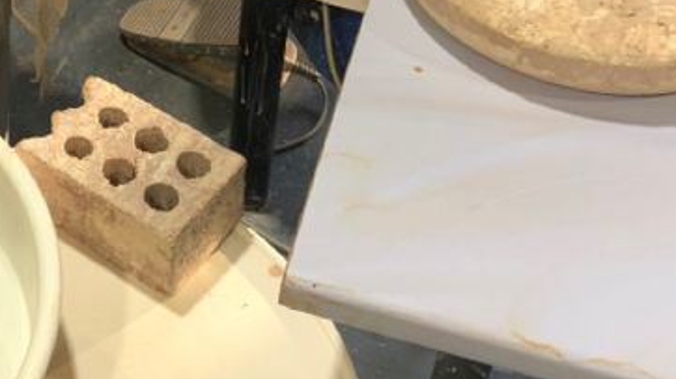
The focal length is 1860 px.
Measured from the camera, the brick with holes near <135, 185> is 145 cm away.
